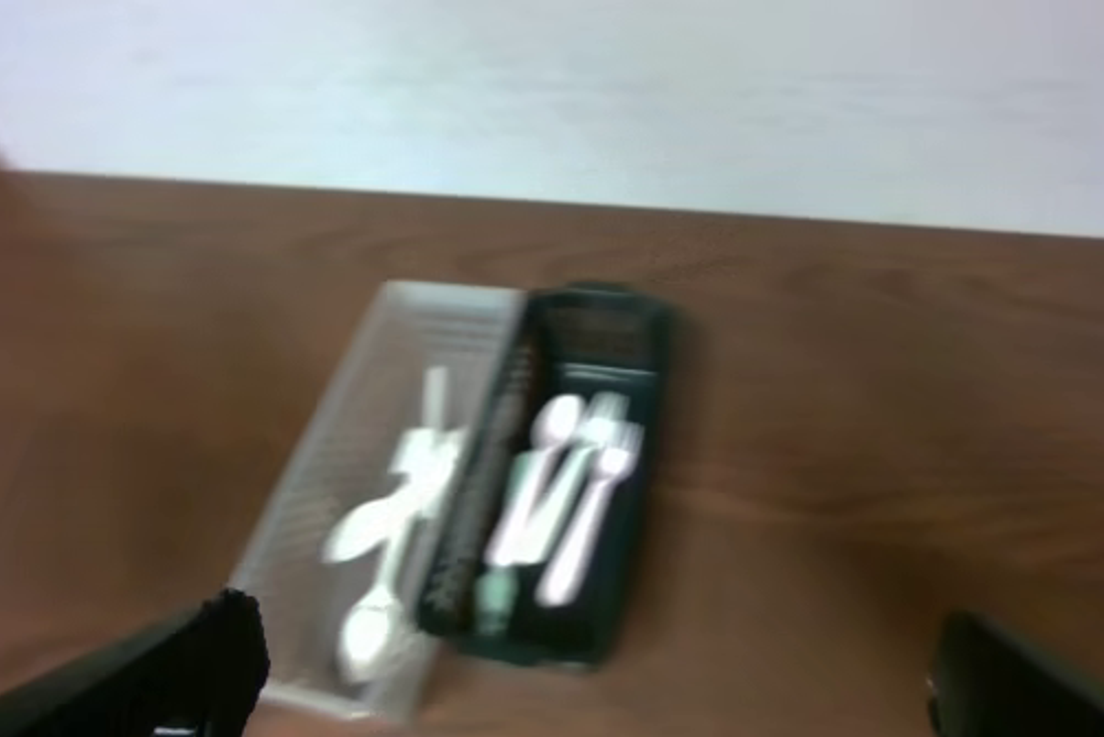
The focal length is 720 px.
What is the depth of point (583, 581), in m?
0.52
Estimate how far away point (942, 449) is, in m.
0.56
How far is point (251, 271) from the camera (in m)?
0.79
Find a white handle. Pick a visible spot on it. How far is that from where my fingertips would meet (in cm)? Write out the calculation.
Where the fingertips would meet: pixel (590, 655), depth ≈ 9.5 cm
White handle: pixel (561, 581), depth ≈ 52.4 cm
Ahead = object depth - fingertip depth = 52.4 - 9.5 = 42.9 cm
Right of the fingertips ≈ -2.2 cm
Down from the fingertips ≈ 10.4 cm
Total distance = sqrt(ahead^2 + right^2 + down^2) = sqrt(42.9^2 + (-2.2)^2 + 10.4^2) = 44.2 cm
